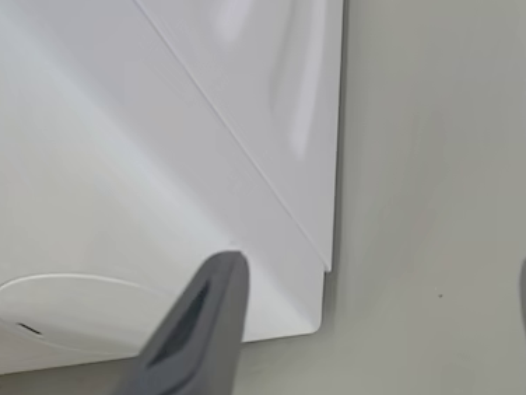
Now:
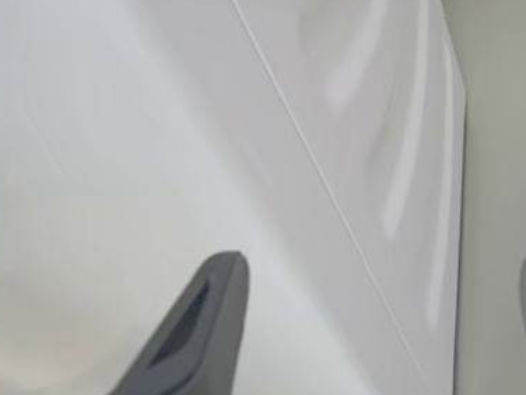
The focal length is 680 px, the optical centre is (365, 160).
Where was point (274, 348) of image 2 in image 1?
[73, 163]
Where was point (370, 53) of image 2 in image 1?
out of view
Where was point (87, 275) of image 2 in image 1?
out of view
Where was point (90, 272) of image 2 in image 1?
out of view
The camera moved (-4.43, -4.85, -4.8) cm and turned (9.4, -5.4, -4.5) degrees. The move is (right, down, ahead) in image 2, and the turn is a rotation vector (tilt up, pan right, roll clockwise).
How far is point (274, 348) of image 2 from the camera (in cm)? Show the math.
Same point in image 1: (73, 163)
Lens distortion: small
Corrected for the turn = (73, 163) rotated by (-9.4, 5.4, 4.5) degrees = (140, 253)
Disparity in x = 140 - 274 = -134 px
Pixels from centre = 140 - 365 = -225 px
Depth = (focal length * move right - pixels from centre * move ahead) / disparity = (680 * (-4.43) - (-225) * (-4.8)) / (-134) = (-3012.4 - 1080) / (-134) = -4092.4 / (-134) = 30.5 cm
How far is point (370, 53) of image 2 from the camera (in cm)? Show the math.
Same point in image 1: out of view, so can't triangulate
Depth ≈ 37.6 cm
